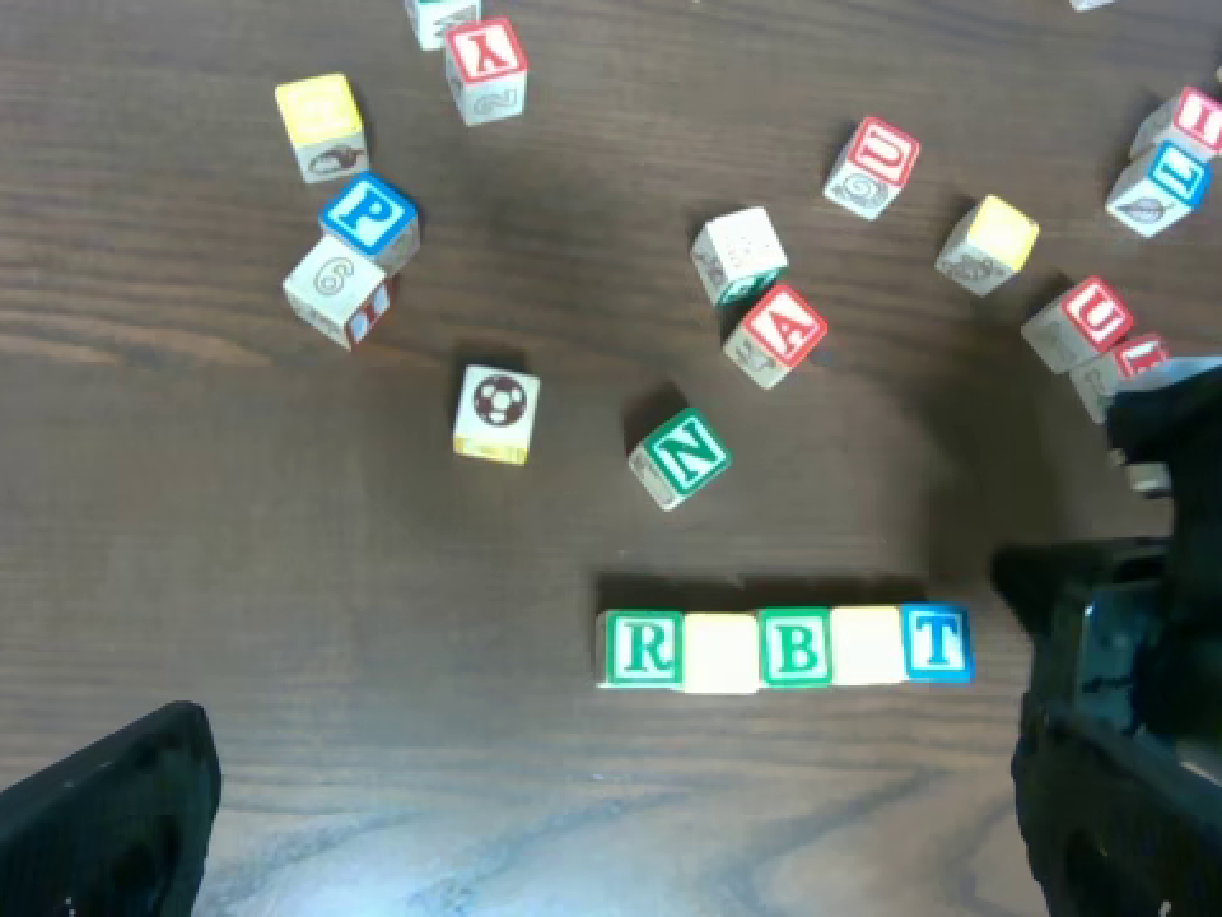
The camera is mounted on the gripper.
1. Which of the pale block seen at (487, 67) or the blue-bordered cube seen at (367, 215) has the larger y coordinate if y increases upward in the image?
the pale block
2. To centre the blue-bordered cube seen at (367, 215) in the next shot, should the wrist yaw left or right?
left
